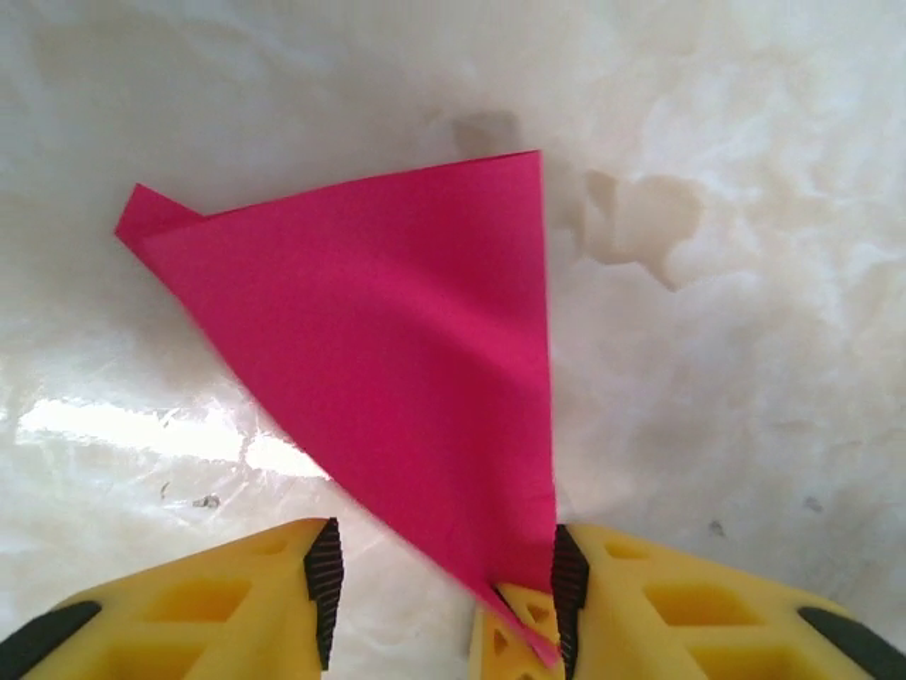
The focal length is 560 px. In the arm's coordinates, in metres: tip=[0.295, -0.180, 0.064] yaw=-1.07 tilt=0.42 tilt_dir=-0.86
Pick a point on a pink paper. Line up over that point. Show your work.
Pink paper: at (375, 308)
Where the gripper would land: (368, 419)
Offset right in the picture ≈ 0.003 m
Offset up in the picture ≈ 0.028 m
Picture right, in the arm's axes = (cos(yaw), sin(yaw)) = (cos(-1.07), sin(-1.07)) = (0.480, -0.877)
Picture up, in the arm's axes = (-sin(yaw), cos(yaw)) = (0.877, 0.480)
Move = offset right × picture right + offset up × picture up = 0.003 × (0.480, -0.877) + 0.028 × (0.877, 0.480) = (0.026, 0.011) m
Target = tip + move = (0.295, -0.180) + (0.026, 0.011) = (0.321, -0.169) m
Length of the move = √(0.026² + 0.011²) = 0.028 m
Already lined up (within 0.02 m)? 0.028 ≥ 0.02, so no
